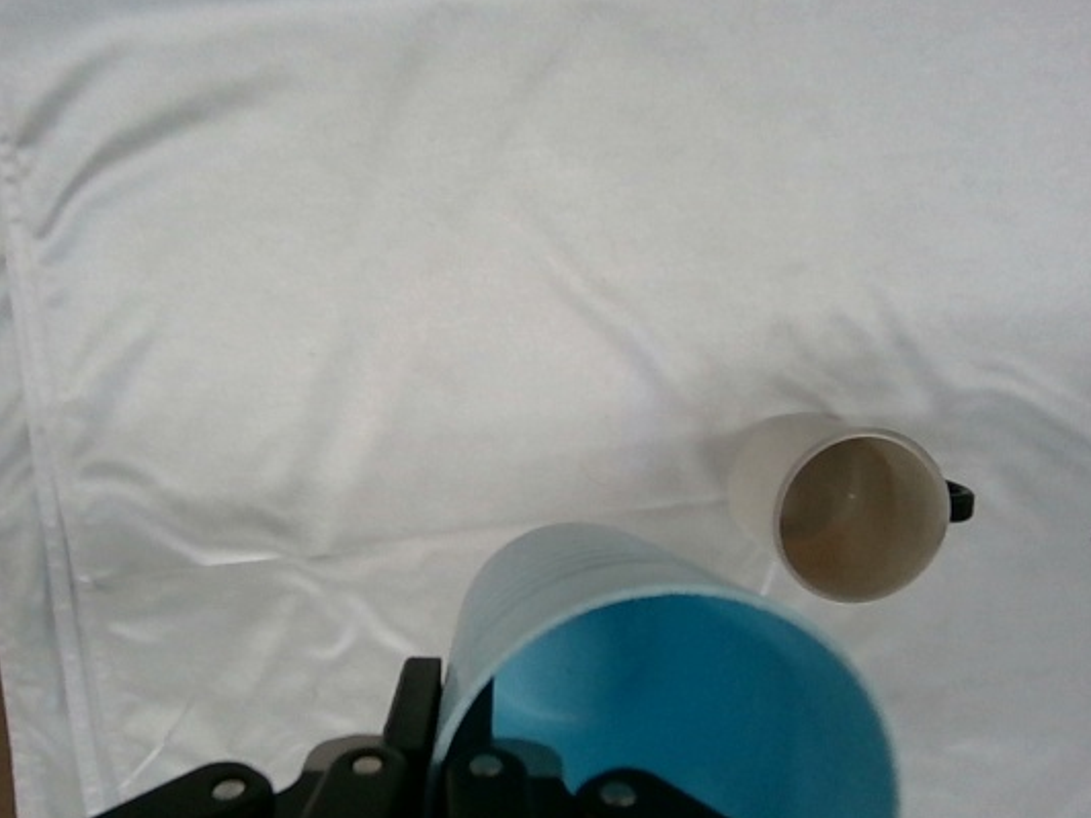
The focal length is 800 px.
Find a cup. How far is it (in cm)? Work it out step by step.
Location: (843, 499)
Endpoints: (764, 423), (920, 572)
Apparent size = sqrt((920 - 764)^2 + (572 - 423)^2) = 216 px
Physical size ≈ 11.5 cm
Depth = focal length * physical size / apparent size = 800 * 11.5 / 216 = 42.6 cm
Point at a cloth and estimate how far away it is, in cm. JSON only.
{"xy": [370, 255], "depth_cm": 45.8}
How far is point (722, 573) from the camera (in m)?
0.50
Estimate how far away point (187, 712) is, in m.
0.50
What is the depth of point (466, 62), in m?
0.44
